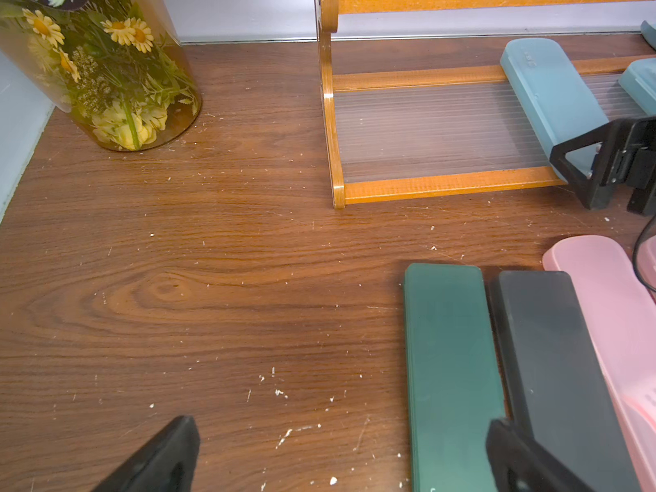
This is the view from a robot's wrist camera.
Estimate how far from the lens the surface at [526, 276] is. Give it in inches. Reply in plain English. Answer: Somewhere near 9.3 inches.
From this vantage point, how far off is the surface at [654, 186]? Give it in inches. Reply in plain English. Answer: Maybe 7.6 inches.
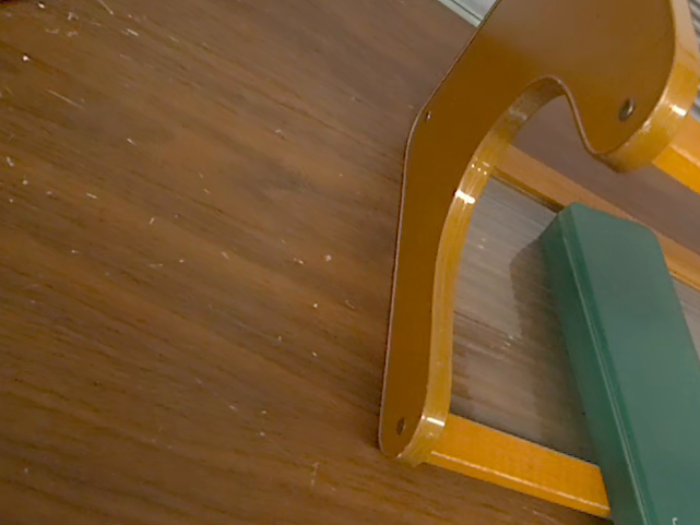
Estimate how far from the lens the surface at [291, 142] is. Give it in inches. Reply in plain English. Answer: Somewhere near 14.7 inches.
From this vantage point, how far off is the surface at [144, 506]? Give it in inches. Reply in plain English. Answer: Maybe 10.2 inches.
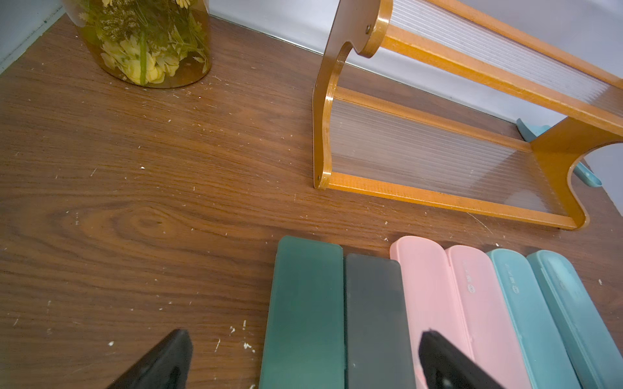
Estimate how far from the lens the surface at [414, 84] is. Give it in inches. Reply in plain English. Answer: Somewhere near 19.8 inches.
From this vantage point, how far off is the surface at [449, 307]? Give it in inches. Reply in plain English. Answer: Maybe 9.8 inches.
